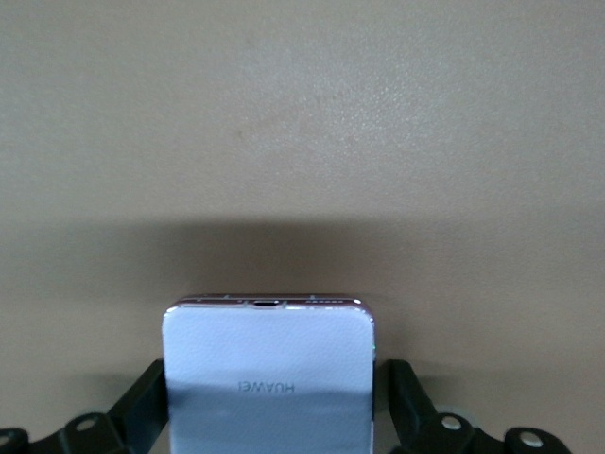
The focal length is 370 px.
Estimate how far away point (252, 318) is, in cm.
12.3
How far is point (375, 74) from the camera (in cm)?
12.8
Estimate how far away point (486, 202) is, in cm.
13.3
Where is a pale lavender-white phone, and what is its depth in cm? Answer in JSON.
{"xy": [269, 374], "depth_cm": 12.5}
